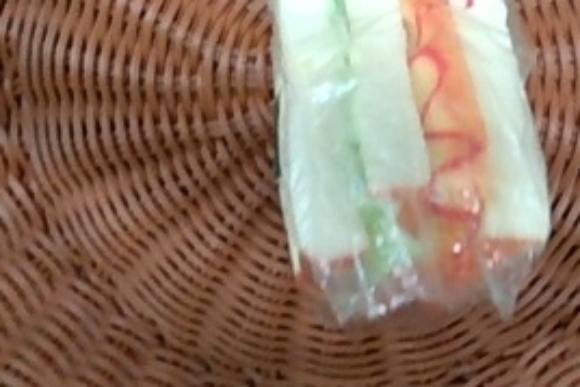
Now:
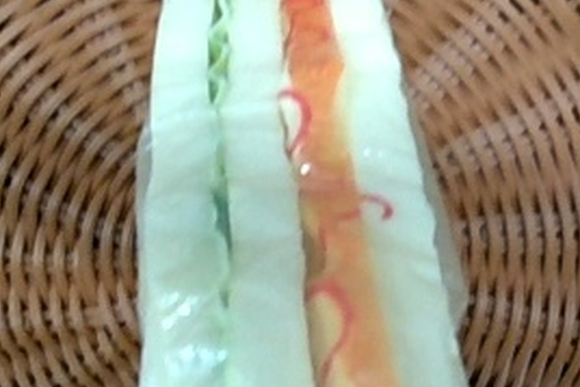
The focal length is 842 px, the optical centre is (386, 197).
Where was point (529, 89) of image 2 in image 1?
out of view
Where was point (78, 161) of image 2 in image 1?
out of view
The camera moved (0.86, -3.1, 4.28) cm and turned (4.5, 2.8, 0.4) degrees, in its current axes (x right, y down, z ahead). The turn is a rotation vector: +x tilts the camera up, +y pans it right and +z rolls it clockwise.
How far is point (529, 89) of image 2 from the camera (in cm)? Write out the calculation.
Same point in image 1: out of view, so can't triangulate
Depth by eye ≈ 21.7 cm
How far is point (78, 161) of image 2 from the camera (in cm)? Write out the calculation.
Same point in image 1: out of view, so can't triangulate
Depth by eye ≈ 21.7 cm
